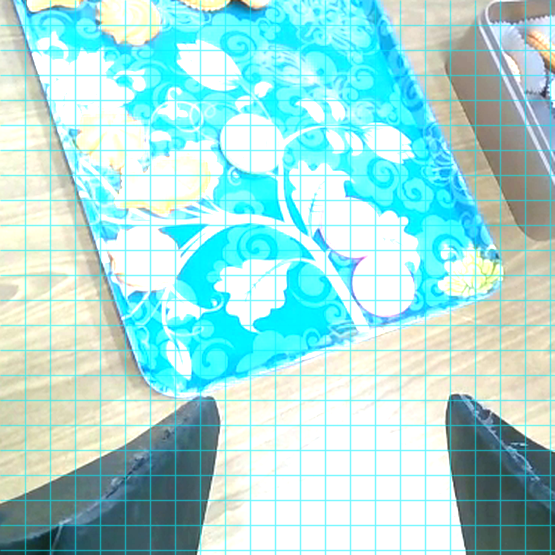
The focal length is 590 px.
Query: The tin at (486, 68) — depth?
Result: about 454 millimetres
